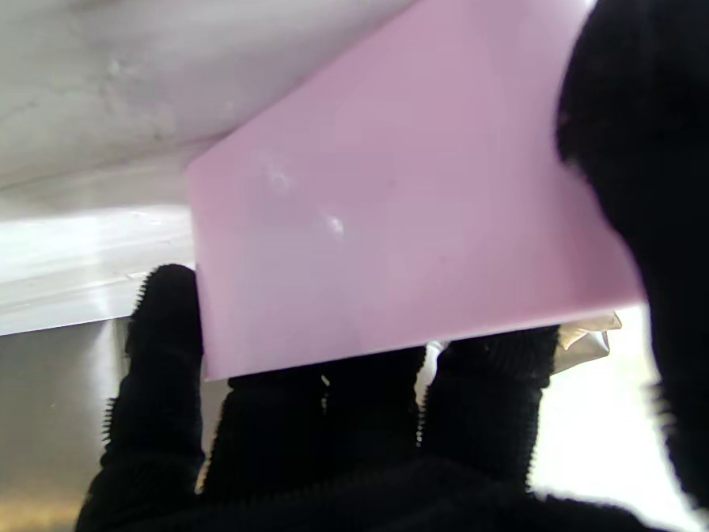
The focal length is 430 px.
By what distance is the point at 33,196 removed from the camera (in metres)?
0.119

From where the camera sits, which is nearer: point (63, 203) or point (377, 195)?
point (377, 195)

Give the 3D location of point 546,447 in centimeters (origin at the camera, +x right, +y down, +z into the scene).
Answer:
(28.4, 27.0, 65.9)

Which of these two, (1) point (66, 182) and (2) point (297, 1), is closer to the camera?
(2) point (297, 1)

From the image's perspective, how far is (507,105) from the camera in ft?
0.231

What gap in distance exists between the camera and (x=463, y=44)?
74 millimetres

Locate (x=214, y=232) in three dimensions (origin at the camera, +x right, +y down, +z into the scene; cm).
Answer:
(-3.6, -0.9, 11.1)

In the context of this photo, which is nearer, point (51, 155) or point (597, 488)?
point (51, 155)

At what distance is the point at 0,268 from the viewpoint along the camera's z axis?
178 mm

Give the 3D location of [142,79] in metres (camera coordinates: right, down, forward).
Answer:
(-0.042, -0.036, 0.082)

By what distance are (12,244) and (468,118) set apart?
166 mm

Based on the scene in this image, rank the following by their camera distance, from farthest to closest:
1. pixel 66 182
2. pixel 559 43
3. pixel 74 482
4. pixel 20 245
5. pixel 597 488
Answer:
pixel 597 488, pixel 74 482, pixel 20 245, pixel 66 182, pixel 559 43

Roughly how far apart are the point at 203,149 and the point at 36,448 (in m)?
0.365

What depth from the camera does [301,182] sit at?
0.093 meters

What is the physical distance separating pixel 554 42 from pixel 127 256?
196 mm

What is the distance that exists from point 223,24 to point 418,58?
3.5cm

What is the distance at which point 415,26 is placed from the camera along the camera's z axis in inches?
3.11

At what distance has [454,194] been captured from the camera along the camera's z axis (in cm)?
7.5

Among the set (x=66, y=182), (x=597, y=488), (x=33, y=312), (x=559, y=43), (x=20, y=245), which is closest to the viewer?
(x=559, y=43)

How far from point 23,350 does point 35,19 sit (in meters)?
0.393

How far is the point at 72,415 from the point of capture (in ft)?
1.180

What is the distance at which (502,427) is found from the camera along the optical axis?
9.2cm

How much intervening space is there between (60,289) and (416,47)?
246 millimetres
